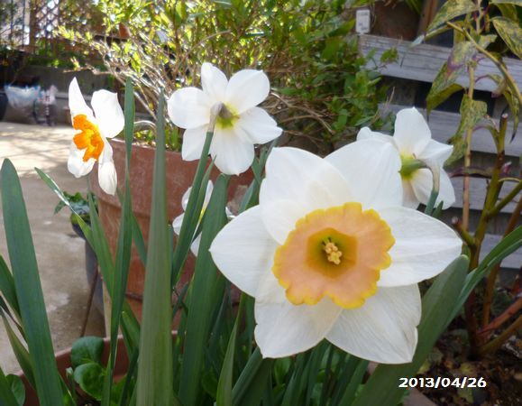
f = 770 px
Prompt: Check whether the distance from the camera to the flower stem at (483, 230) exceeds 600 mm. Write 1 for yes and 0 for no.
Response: 1

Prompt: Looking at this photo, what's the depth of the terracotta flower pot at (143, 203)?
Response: 1052 mm

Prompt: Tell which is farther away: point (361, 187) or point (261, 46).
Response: point (261, 46)

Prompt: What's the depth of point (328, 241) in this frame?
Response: 518 mm

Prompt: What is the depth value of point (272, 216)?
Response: 509 mm

